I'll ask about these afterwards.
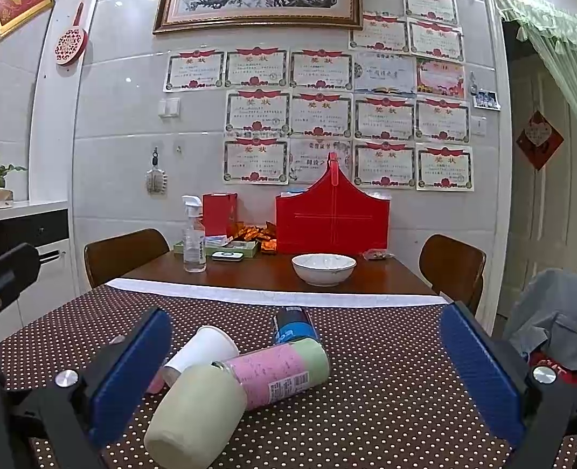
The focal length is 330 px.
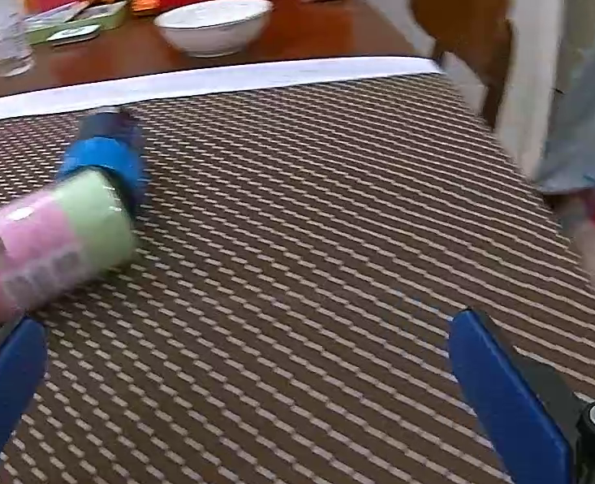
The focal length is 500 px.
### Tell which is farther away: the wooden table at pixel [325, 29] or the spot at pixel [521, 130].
The spot at pixel [521, 130]

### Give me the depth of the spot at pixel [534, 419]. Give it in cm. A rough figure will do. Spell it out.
Eight centimetres

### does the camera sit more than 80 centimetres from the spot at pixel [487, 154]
No

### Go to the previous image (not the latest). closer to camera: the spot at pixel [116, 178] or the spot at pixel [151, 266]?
The spot at pixel [151, 266]

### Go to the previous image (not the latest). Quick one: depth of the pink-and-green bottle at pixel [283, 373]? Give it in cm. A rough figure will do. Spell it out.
Thirty-six centimetres

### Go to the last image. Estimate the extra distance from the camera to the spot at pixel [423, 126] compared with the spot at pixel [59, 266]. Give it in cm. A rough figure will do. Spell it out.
Eighteen centimetres

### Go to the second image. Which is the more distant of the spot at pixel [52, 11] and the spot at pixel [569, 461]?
The spot at pixel [52, 11]

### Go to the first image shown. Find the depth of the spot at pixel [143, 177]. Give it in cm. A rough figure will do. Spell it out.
One hundred forty-two centimetres

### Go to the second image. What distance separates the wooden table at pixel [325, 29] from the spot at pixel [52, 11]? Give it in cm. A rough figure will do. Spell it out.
Sixty-seven centimetres

